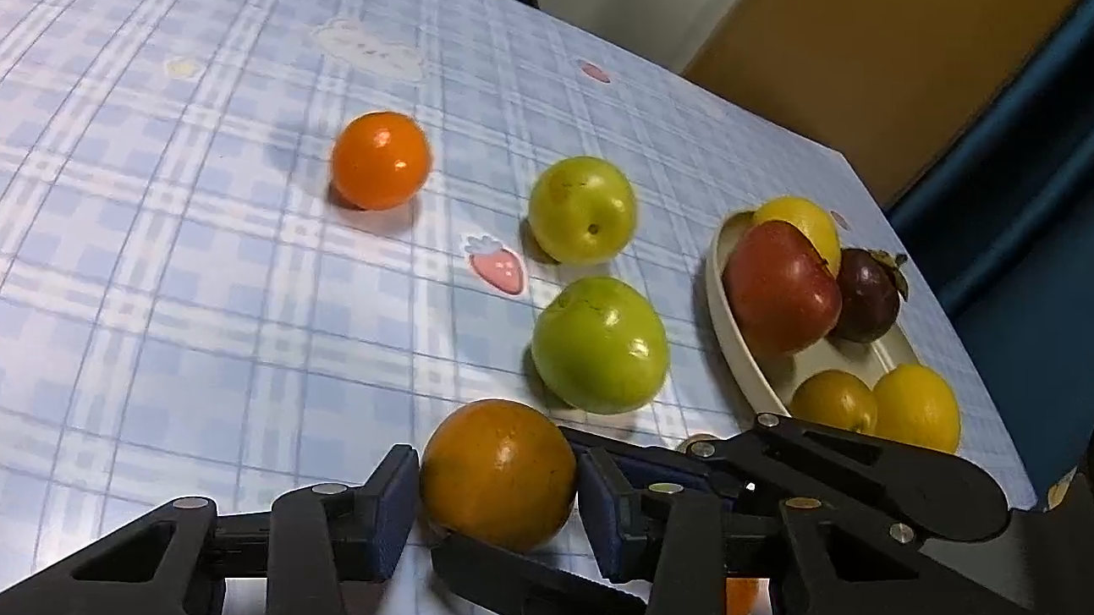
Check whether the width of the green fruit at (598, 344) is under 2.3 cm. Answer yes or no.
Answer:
No
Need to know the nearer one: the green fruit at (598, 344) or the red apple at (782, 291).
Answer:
The green fruit
